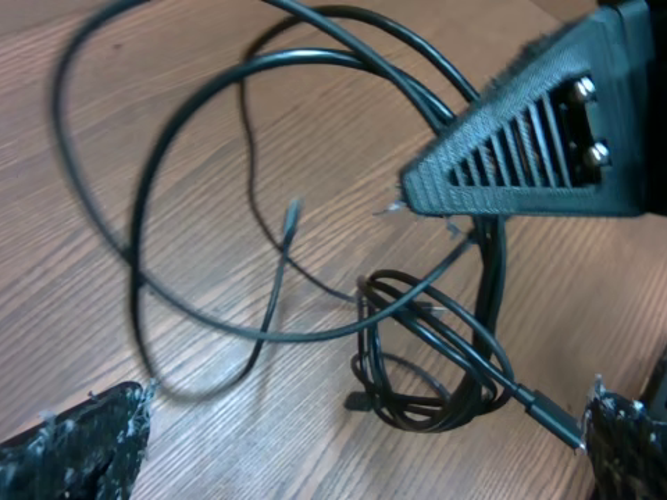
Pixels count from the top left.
- Based on this photo, what's the distance between point (282,213) and point (578,289) in mm? Just the number.
= 329
- Give an estimate of the distance between point (409,445) and point (580,340). In mm, please. Just the number.
= 214
- How far does point (25,239) lie from the point of view of this shot in mm? Just the number.
= 411
- I want the one farther from the camera, point (409,445) or point (282,213).
= point (282,213)
- Give me the depth of point (609,314). In mm, please. Just the number.
= 463
- Let me know the depth of point (580,340). In mm, please. Just the number.
= 442
- I want to know how far point (107,252) is from the camera. In mm, please. Just the number.
= 416
